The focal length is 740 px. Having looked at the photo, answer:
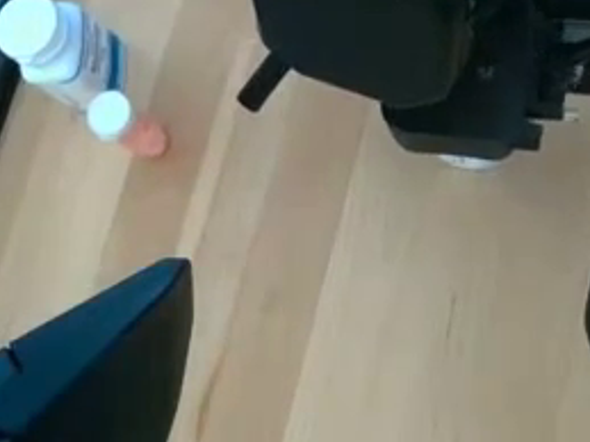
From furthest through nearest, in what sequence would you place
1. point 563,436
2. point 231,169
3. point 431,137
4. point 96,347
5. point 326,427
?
point 231,169 → point 326,427 → point 563,436 → point 431,137 → point 96,347

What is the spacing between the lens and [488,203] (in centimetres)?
41.3

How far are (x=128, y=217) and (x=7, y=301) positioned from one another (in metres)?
0.095

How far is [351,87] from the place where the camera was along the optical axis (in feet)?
0.692

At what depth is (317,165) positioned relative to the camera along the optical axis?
44.2 cm

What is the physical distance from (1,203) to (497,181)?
1.041ft

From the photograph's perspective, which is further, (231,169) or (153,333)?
(231,169)

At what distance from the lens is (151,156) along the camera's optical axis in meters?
0.468

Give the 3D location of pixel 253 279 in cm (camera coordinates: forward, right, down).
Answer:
(44.0, -2.4, 3.4)

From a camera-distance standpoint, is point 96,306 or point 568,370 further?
point 568,370

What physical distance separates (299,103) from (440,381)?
0.183 m

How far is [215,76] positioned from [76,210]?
4.86 inches

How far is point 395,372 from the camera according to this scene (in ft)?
1.347

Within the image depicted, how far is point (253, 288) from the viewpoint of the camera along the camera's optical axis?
0.439 m

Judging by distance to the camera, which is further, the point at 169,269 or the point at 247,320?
the point at 247,320

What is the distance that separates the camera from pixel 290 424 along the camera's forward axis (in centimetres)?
42.1

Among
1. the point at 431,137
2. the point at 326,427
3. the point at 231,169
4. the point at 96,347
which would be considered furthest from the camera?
the point at 231,169

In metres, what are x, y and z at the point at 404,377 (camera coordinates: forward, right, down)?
(0.409, 0.060, 0.085)

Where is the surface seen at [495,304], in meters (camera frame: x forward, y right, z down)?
(0.403, 0.110, 0.045)

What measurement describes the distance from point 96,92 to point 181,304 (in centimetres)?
38.1

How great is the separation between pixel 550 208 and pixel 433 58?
24.4 centimetres

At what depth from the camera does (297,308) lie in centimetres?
43.1

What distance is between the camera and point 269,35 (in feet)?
0.680
